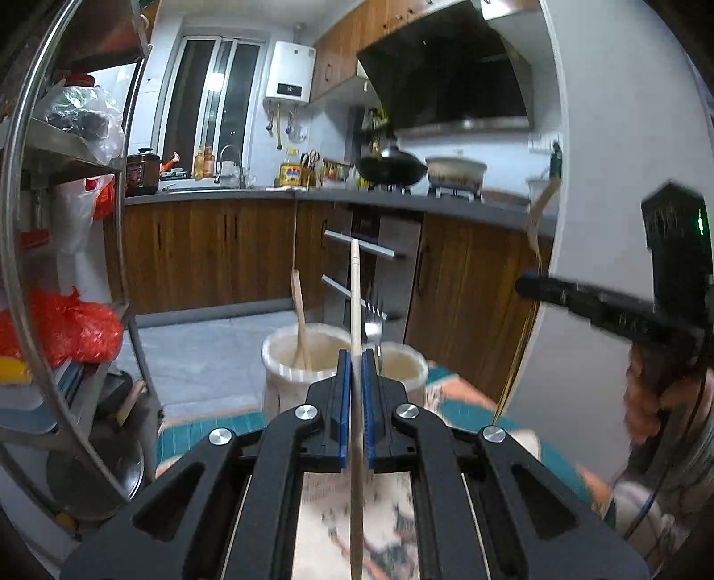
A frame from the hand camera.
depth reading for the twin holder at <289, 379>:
19cm
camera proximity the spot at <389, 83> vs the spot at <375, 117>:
The spot at <389, 83>
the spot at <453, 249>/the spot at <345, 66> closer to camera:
The spot at <453, 249>
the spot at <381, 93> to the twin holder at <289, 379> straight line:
165cm
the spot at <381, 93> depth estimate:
128cm
